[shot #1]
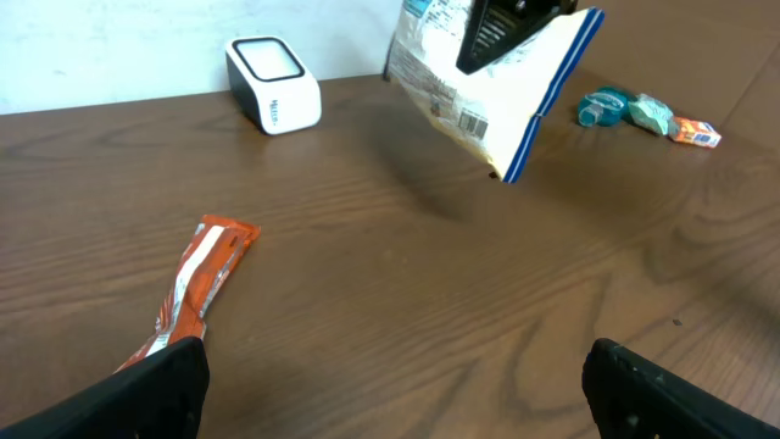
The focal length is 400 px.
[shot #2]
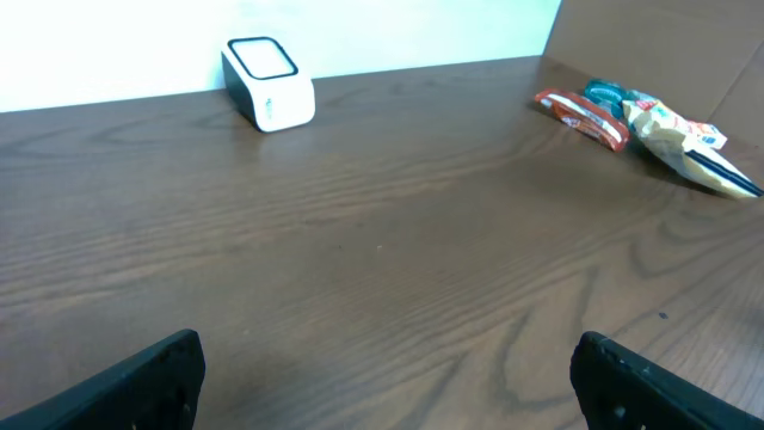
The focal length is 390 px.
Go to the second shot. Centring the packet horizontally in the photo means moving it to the left.
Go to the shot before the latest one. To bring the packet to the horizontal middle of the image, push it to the right.
